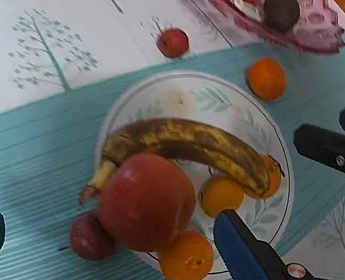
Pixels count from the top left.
Let me know the depth of the spot at pixel (331,156). Report lengths in inches. Format: JSON
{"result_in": 5.2}
does the camera sit more than 14 in from the red-yellow apple at (145,200)
Format: JSON
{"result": false}
Say the depth of the dark red lychee at (89,236). Report lengths in inches. Format: JSON
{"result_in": 6.6}
The dark red lychee at (89,236) and the red-yellow apple at (145,200): distance? Report lengths in inches. Format: JSON
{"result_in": 1.9}
